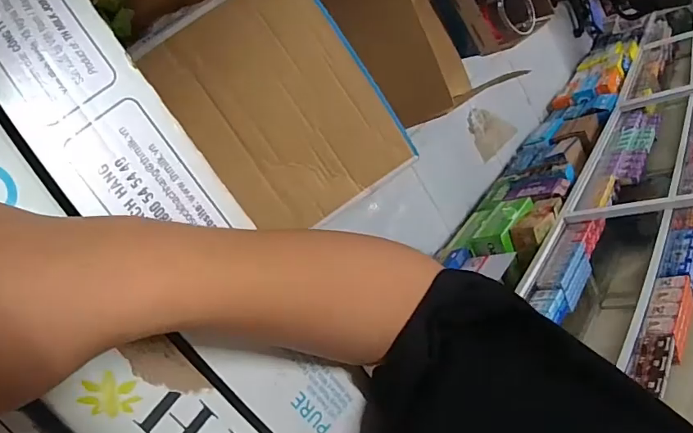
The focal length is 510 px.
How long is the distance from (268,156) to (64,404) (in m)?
0.430

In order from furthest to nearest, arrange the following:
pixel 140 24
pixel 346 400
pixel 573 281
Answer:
pixel 573 281
pixel 140 24
pixel 346 400

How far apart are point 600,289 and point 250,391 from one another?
171.5 cm

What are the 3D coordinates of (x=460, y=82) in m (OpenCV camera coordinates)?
(0.253, -0.296, 1.074)

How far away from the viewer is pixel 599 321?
1518 mm

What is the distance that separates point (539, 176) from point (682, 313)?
0.879 metres

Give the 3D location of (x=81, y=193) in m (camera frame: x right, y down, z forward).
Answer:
(-0.113, -0.011, 0.196)

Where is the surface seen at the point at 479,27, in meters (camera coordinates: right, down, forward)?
(0.297, -0.415, 1.032)

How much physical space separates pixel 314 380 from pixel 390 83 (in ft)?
1.850

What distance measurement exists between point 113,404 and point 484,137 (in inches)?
79.42

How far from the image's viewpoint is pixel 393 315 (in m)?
0.245

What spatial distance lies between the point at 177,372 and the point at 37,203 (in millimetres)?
99

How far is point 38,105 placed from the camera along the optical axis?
0.184 m

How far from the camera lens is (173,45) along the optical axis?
0.546 m

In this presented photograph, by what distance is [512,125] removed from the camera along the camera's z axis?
7.054ft

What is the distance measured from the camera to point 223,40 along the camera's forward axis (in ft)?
1.803

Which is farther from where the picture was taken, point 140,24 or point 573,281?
point 573,281

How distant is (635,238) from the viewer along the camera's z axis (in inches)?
72.90

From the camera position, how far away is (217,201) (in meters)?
0.236

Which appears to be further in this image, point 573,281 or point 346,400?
point 573,281

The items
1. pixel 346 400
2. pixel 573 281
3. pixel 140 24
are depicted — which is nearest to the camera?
pixel 346 400

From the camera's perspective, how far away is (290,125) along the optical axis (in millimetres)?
574
